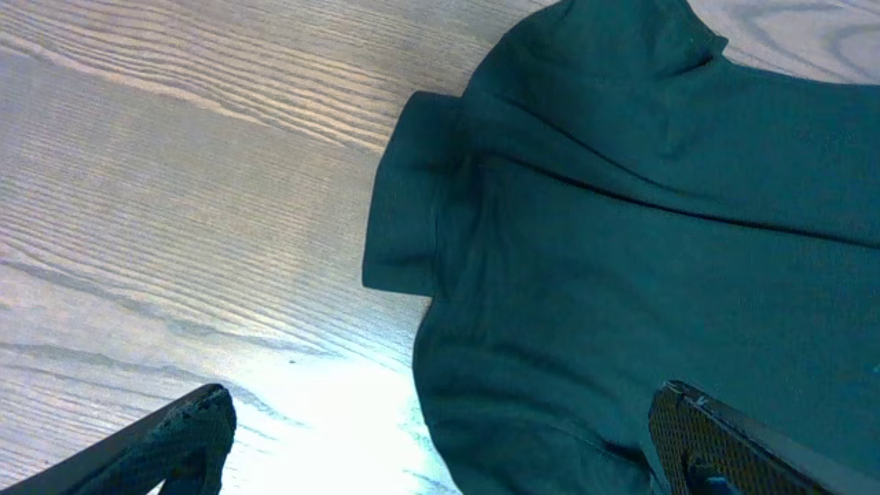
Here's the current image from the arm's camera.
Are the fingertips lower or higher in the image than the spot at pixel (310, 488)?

Higher

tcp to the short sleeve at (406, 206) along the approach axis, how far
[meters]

0.310 m

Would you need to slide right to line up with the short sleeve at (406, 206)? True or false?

False

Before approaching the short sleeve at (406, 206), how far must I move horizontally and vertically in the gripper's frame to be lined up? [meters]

Left: 0.033 m, down: 0.073 m

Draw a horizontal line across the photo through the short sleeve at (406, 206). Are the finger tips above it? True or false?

False

